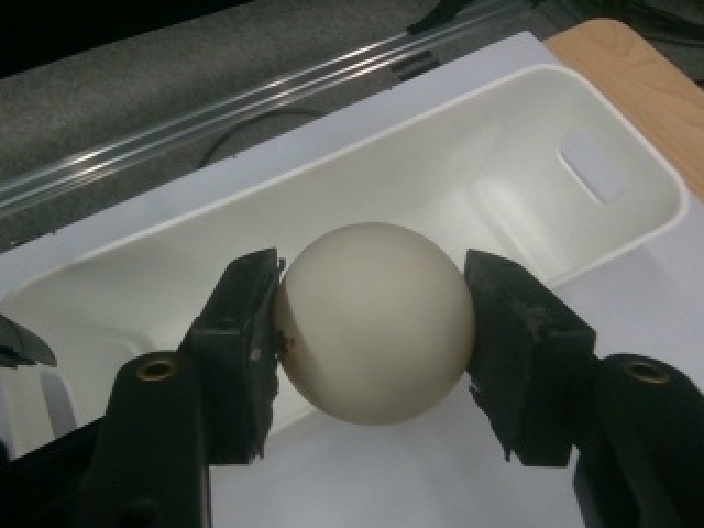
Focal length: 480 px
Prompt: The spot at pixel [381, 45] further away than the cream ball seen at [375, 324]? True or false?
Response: true

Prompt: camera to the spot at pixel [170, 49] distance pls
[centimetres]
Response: 122.2 centimetres

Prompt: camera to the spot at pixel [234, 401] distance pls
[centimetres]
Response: 7.3 centimetres

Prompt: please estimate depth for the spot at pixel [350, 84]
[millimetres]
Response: 1215 millimetres

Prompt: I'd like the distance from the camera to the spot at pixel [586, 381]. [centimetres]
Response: 7.4 centimetres

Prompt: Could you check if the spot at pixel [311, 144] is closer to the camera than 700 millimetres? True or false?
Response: true

